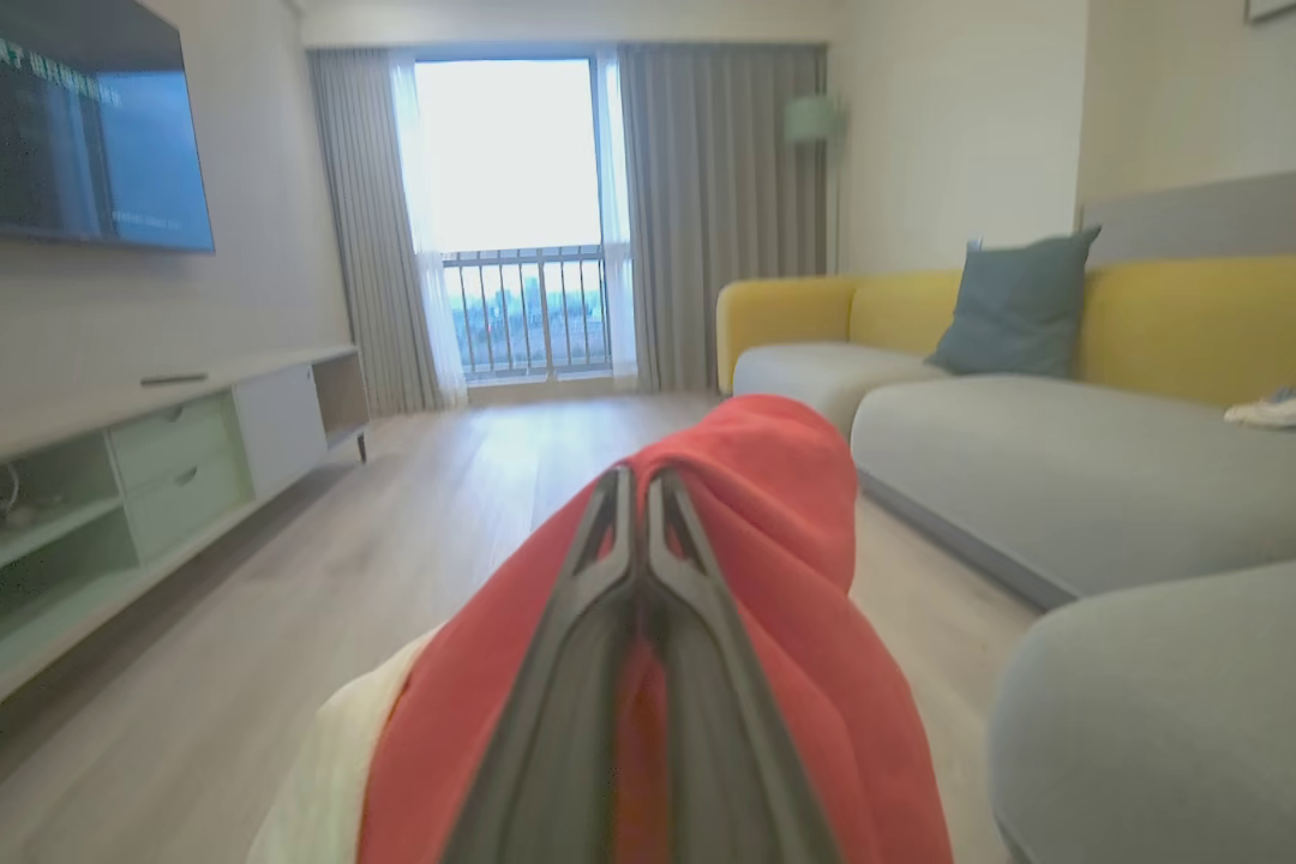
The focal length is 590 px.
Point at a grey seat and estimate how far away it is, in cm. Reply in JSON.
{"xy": [1207, 739], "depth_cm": 39.8}
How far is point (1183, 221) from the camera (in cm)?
152.7
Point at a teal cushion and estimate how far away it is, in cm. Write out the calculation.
Position in the image: (1015, 325)
Edges: (960, 287), (1081, 311)
Size in the image = sqrt((1081 - 960)**2 + (311 - 287)**2) = 123 px
Real size ~ 36.1 cm
Distance = focal length * real size / size in the image = 590 * 36.1 / 123 = 173.2 cm
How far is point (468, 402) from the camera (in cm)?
347.8
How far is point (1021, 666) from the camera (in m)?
0.57
